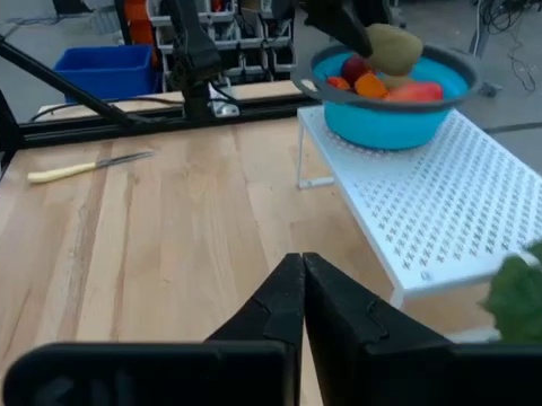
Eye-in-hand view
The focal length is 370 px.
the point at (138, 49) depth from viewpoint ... 230.0 centimetres
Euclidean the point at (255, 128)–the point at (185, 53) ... 19.4 centimetres
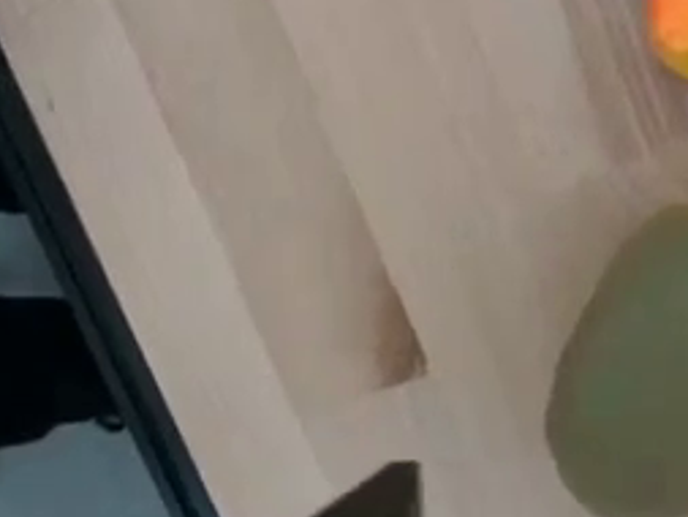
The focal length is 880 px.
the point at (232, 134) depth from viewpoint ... 24.6 centimetres
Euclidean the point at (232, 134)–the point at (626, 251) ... 11.7 centimetres
